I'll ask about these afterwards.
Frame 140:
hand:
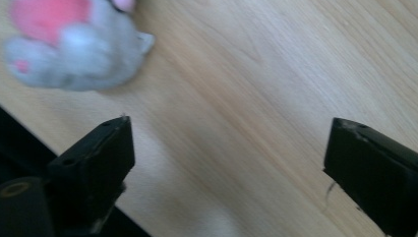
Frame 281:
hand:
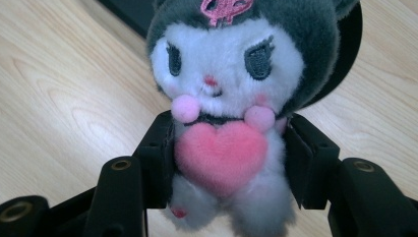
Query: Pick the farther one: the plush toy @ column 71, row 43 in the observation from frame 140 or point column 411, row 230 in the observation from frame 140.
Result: the plush toy @ column 71, row 43 in the observation from frame 140
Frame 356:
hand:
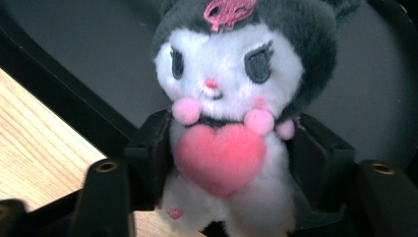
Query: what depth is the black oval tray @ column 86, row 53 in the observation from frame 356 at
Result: about 12.9 cm
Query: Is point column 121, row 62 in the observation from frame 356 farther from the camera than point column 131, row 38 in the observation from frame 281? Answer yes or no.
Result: no
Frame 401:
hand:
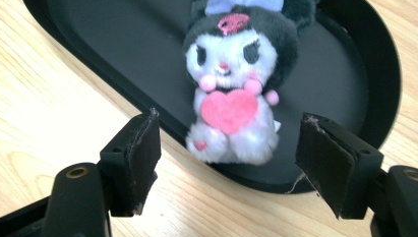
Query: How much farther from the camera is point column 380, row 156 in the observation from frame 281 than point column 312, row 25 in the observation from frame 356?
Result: 14.3 cm
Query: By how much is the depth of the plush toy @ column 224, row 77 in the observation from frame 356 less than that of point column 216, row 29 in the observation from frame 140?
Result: 6.9 cm
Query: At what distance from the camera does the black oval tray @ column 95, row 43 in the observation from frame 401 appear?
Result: about 18.2 cm
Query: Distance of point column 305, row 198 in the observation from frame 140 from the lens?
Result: about 15.3 cm
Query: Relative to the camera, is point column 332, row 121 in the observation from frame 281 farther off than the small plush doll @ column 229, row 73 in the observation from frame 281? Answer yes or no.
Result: yes
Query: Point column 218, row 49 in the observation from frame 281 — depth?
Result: about 6.6 cm
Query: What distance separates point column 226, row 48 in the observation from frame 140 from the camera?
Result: about 14.2 cm
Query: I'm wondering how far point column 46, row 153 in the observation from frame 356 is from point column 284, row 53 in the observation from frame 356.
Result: about 14.5 cm
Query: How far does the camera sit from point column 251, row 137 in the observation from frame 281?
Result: about 7.1 cm
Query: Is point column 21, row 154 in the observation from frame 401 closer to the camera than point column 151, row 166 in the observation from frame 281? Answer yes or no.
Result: no
